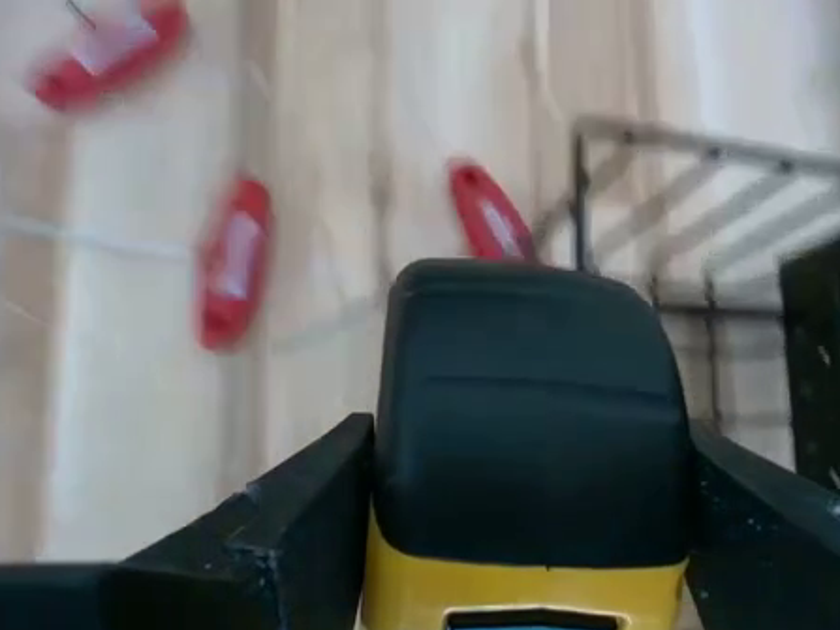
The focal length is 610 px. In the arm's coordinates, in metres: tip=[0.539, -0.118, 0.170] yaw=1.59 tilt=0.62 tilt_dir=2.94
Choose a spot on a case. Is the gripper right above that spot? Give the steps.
Case: pixel (401, 469)
Going straight down, the gripper lands at: (521, 444)
Gap right in the image: about -0.022 m
Gap up in the image: about -0.006 m
Image right, in the arm's axes = (cos(yaw), sin(yaw)) = (cos(1.59), sin(1.59)) = (-0.019, 1.000)
Image up, in the arm's axes = (-sin(yaw), cos(yaw)) = (-1.000, -0.019)
Move = gap right * image right + gap up * image up = -0.022 * (-0.019, 1.000) + (-0.006) * (-1.000, -0.019) = (0.006, -0.022) m
Goal = tip + move = (0.539, -0.118) + (0.006, -0.022) = (0.545, -0.140) m
Length of the move = sqrt(0.006^2 + (-0.022)^2) = 0.023 m
Lined up (within 0.02 m)? 0.023 >= 0.02, so no
